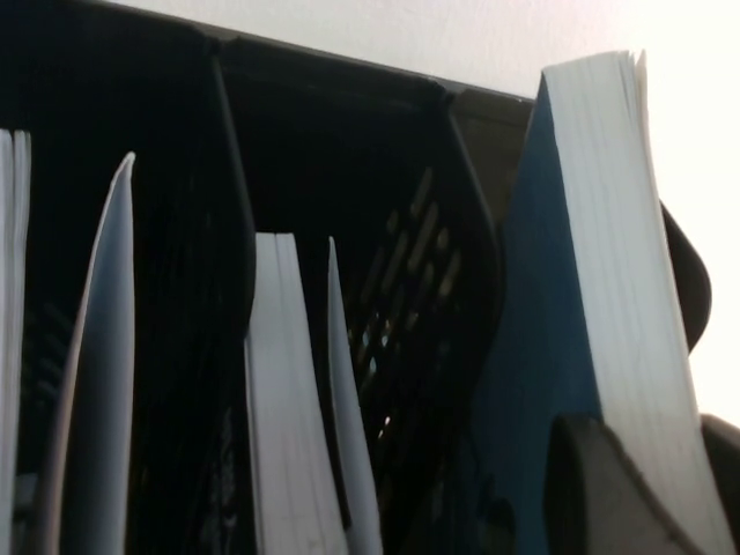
Operator: Estimate the true distance between the page block at pixel column 619, row 266 and the point at column 667, row 437. Round it. Use a full sentence.
Robot: Taking depth into account, the page block at pixel column 619, row 266 and the point at column 667, row 437 are 0.03 meters apart.
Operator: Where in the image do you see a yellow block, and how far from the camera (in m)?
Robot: This photo doesn't show any yellow block.
Operator: What's the distance to the point at column 711, row 242 from the camera position? Round it. Use a full sentence.
Robot: The distance between the lens and the point at column 711, row 242 is 0.44 meters.
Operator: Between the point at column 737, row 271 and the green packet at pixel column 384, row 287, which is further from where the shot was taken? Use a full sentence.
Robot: I can't see the green packet here.
